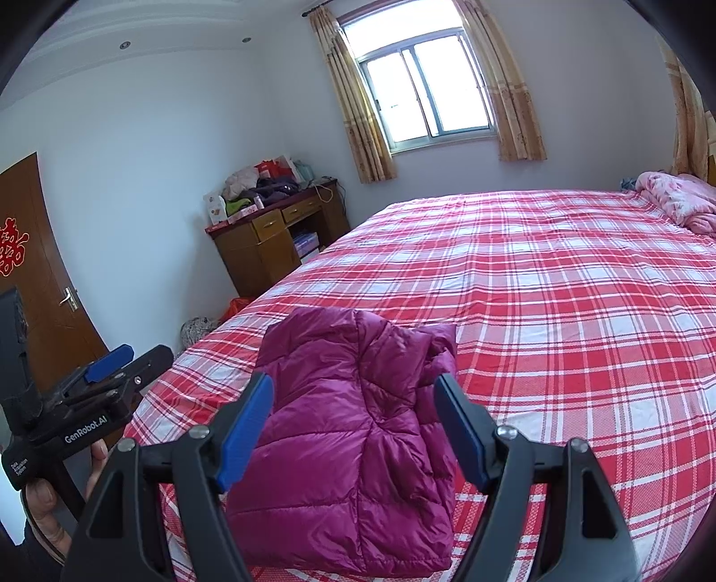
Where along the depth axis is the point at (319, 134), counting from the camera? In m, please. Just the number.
2.261
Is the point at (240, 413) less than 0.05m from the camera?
no
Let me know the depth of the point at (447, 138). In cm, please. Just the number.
181.6
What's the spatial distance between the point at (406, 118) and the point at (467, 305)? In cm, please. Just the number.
220.4
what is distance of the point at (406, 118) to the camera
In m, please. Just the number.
1.925
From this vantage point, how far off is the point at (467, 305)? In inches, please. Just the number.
17.8
